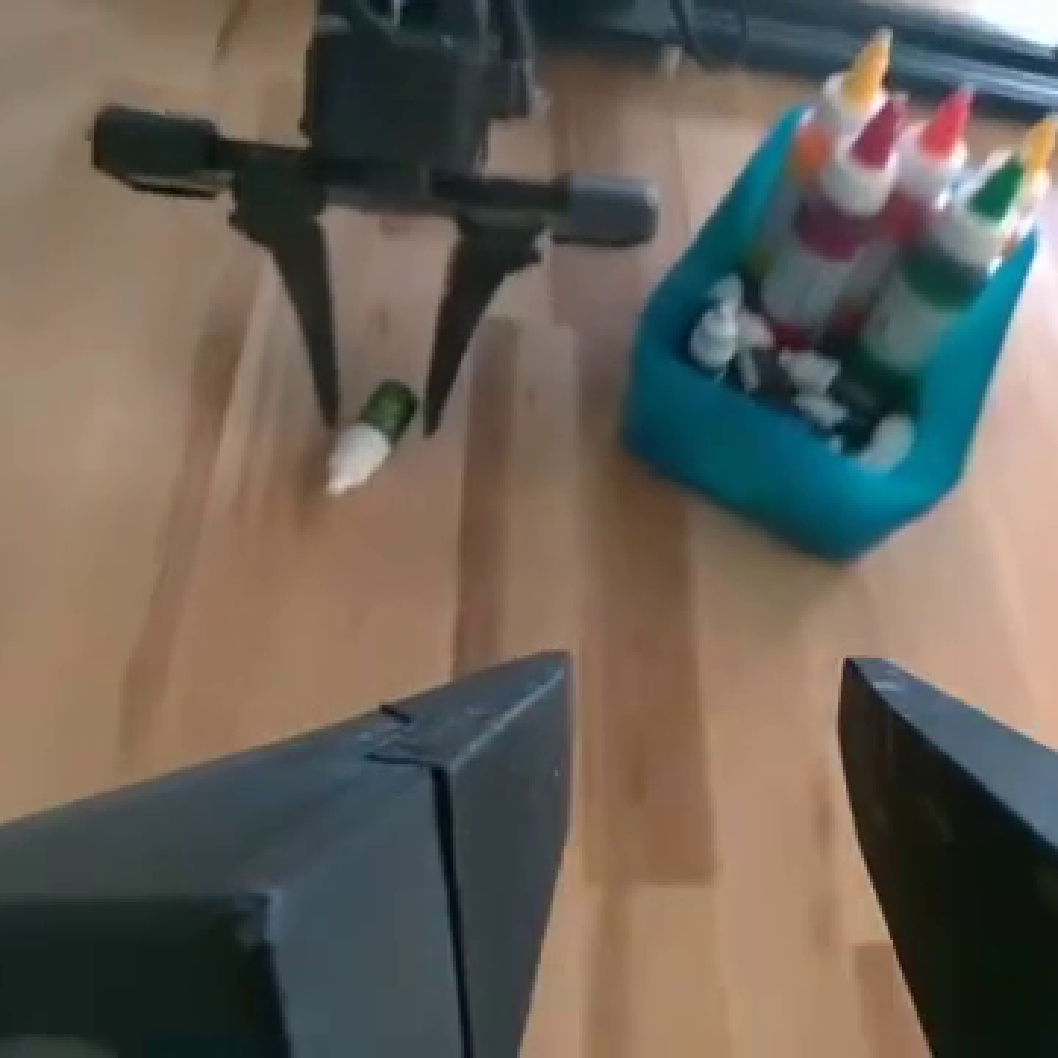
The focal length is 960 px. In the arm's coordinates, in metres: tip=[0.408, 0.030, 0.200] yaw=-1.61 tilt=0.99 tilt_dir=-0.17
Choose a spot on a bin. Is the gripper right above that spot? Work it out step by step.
Bin: at (803, 468)
Going straight down, the gripper lands at: (531, 1005)
Offset right in the image ≈ 0.081 m
Offset up in the image ≈ 0.167 m
Image right, in the arm's axes = (cos(yaw), sin(yaw)) = (cos(-1.61), sin(-1.61)) = (-0.039, -0.999)
Image up, in the arm's axes = (-sin(yaw), cos(yaw)) = (0.999, -0.039)
Move = offset right × image right + offset up × image up = 0.081 × (-0.039, -0.999) + 0.167 × (0.999, -0.039) = (0.164, -0.087) m
New position = tip + move = (0.408, 0.030) + (0.164, -0.087) = (0.572, -0.057) m
Length of the move = √(0.164² + (-0.087)²) = 0.186 m
Lined up (within 0.02 m)? 0.186 ≥ 0.02, so no
